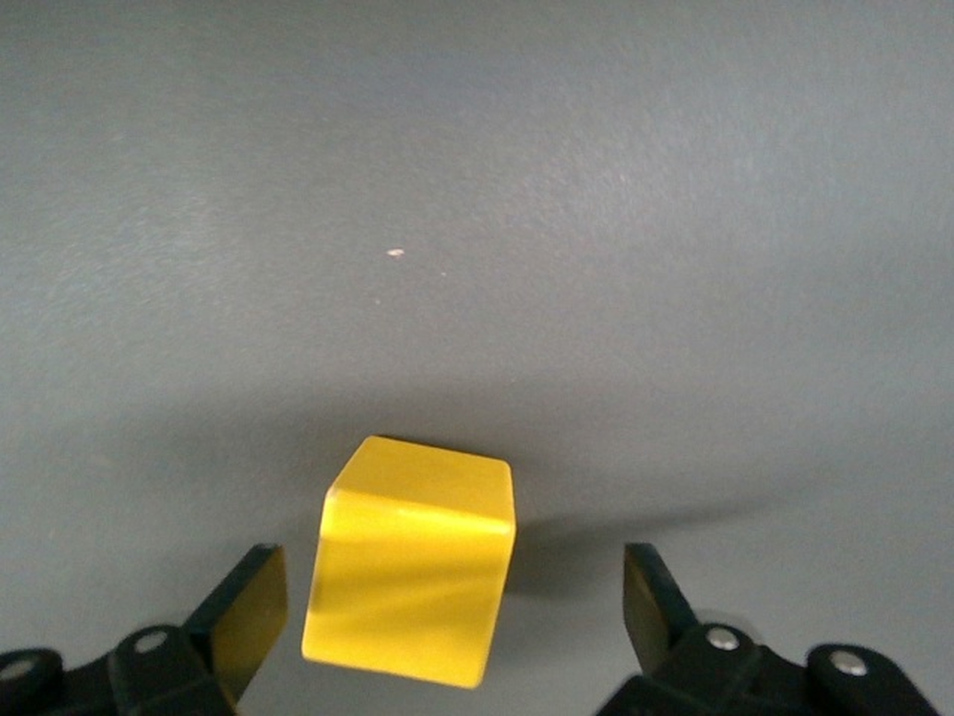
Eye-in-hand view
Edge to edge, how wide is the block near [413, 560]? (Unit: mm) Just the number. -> 47
